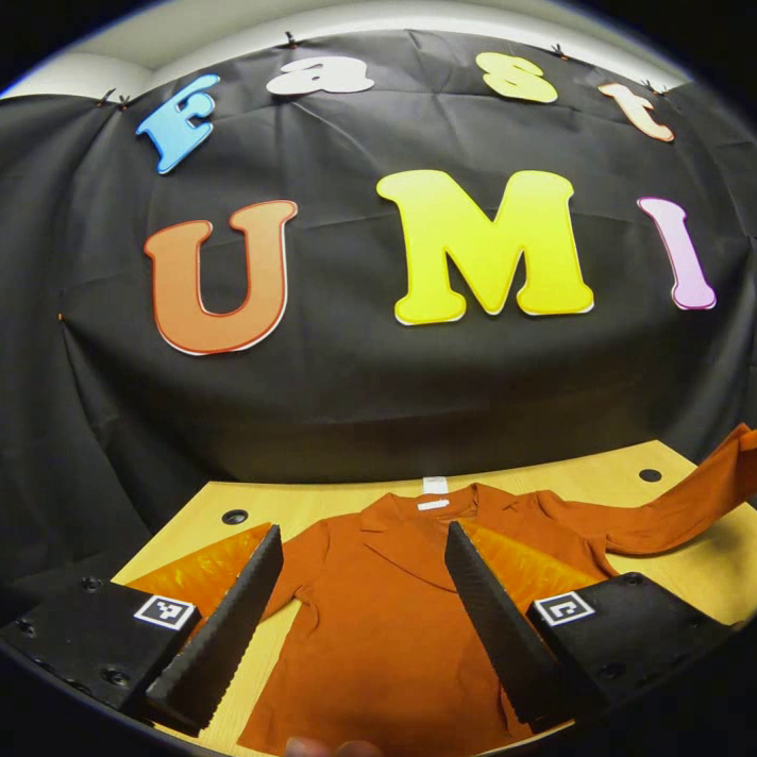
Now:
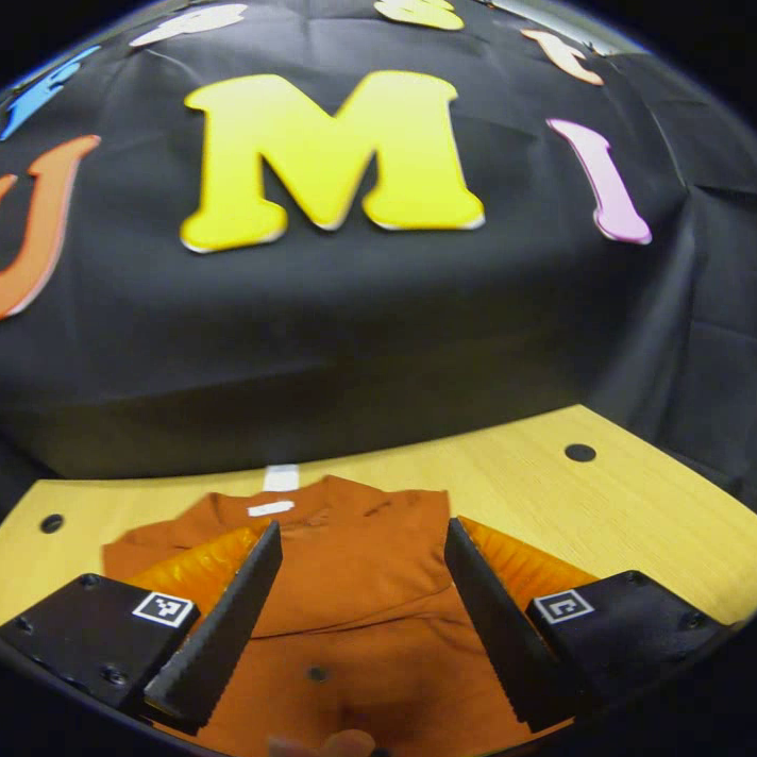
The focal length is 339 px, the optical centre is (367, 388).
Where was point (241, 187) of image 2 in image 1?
[435, 278]
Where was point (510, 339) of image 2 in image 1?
[608, 391]
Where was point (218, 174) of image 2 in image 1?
[417, 266]
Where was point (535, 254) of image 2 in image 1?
[626, 328]
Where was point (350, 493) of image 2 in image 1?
[491, 496]
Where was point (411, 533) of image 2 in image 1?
[537, 526]
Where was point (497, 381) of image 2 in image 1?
[596, 421]
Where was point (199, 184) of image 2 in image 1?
[405, 273]
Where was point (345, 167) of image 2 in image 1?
[503, 266]
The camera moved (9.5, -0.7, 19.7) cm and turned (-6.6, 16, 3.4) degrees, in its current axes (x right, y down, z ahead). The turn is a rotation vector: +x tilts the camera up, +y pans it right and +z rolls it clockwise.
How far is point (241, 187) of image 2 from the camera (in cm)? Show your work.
Same point in image 1: (435, 278)
Lens distortion: too large to triangulate
Depth by eye ≈ 30.2 cm
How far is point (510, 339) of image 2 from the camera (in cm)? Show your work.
Same point in image 1: (608, 391)
Lens distortion: too large to triangulate
Depth by eye ≈ 44.9 cm
